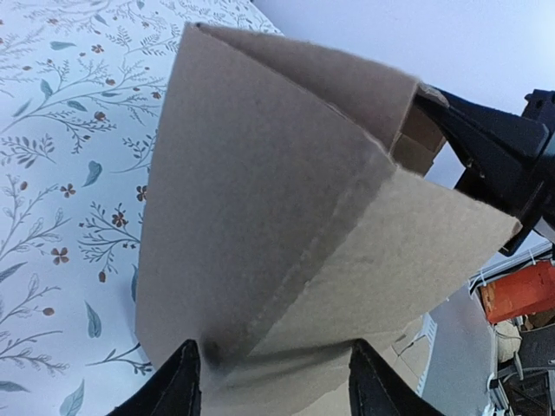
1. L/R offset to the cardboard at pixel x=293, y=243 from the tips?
right: 0.4 cm
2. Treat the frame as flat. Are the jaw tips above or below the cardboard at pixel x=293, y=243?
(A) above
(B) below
(B) below
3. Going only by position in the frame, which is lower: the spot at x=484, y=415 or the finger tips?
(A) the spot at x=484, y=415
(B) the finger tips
(A) the spot at x=484, y=415
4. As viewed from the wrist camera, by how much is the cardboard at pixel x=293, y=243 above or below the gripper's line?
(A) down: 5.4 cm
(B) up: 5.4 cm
(B) up: 5.4 cm
